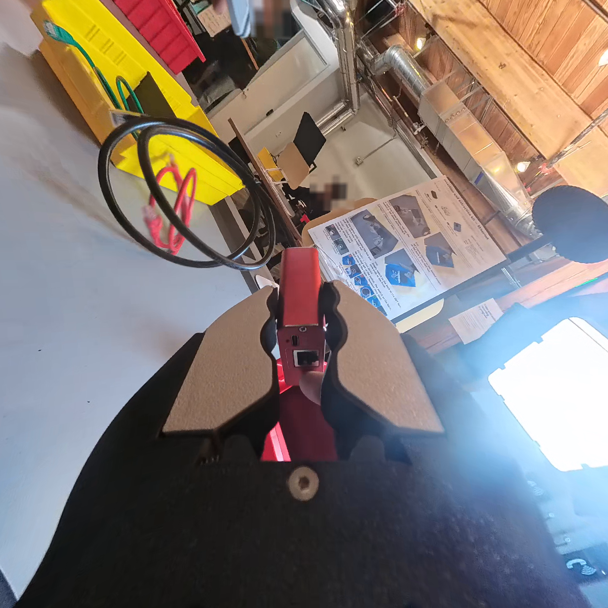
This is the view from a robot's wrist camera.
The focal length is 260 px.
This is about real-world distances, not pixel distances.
Distance of the point at (419, 5) relative to the point at (477, 3)?
Answer:
Around 1.9 feet.
Distance of the point at (503, 301) relative to the point at (203, 423)?
Answer:
Around 10.1 feet.
Distance of the point at (523, 90) relative to the point at (334, 341)?
Answer:
Around 12.6 feet.
I want to know how far the point at (503, 301) is from the camera.
Answer:
Around 8.0 feet.
Please report the distance between the lens and the point at (419, 5).
Answer:
Around 9.4 feet.
How far from the camera would you say the point at (199, 336) is?
Answer:
Around 0.3 feet.
